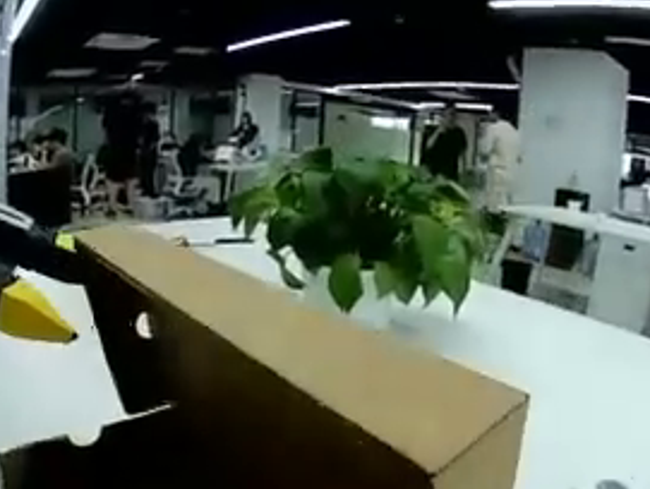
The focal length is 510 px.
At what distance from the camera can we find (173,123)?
618.6 cm

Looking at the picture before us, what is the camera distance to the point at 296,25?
557.7 cm

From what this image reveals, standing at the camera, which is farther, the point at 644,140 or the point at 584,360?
the point at 644,140

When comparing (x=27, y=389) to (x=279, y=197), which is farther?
(x=279, y=197)

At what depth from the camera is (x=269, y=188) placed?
73.4cm

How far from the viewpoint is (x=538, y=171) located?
540.4cm

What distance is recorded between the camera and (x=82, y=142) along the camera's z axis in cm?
572.6

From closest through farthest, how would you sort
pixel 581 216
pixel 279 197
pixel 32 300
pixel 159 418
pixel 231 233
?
pixel 32 300, pixel 159 418, pixel 279 197, pixel 231 233, pixel 581 216

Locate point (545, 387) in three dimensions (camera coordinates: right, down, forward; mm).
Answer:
(315, 195, 650)

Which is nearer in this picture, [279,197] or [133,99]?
[279,197]

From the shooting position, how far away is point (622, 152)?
16.289ft

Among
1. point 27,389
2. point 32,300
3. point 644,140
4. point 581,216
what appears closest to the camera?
point 32,300

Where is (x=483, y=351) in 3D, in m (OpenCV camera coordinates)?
(0.253, 0.166, 0.767)

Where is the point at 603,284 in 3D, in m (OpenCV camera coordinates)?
(1.733, 0.198, 2.815)

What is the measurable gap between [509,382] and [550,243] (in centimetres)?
405.6

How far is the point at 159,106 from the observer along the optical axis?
6.170 metres

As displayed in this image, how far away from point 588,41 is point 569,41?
0.248m

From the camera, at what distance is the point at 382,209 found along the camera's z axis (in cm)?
66.7

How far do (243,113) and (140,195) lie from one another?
1.725 metres

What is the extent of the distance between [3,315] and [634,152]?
6901 millimetres

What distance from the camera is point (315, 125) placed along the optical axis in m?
6.247

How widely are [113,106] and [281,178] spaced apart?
590.5 centimetres

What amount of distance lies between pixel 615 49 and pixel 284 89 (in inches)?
159.90
